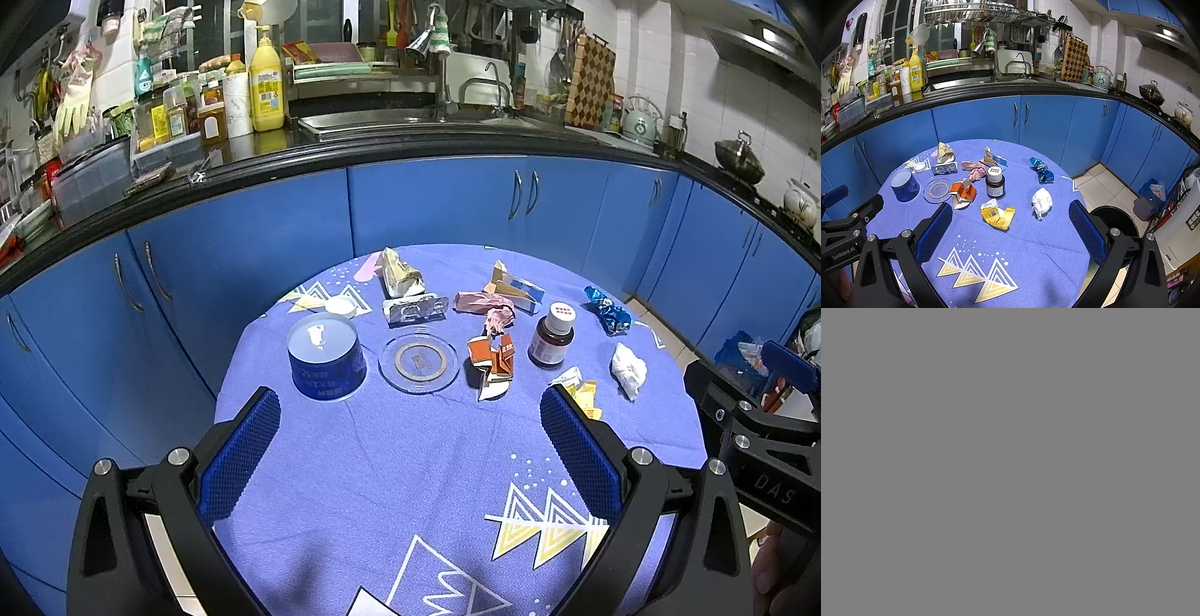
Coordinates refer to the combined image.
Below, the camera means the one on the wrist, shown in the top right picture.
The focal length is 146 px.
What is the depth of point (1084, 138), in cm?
97.8
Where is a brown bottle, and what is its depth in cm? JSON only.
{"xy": [994, 182], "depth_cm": 30.6}
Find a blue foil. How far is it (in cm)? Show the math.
Position in the image: (1041, 170)
Edges: (1037, 158), (1048, 182)
Size in the image = sqrt((1048 - 1037)^2 + (182 - 158)^2) = 26 px
Actual size: about 7.4 cm
Distance = focal length * actual size / size in the image = 146 * 7.4 / 26 = 41.6 cm
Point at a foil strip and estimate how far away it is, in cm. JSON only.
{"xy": [944, 168], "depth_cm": 37.5}
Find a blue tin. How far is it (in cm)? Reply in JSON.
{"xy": [904, 186], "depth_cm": 27.5}
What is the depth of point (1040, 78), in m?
1.01
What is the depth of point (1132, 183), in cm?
104.3
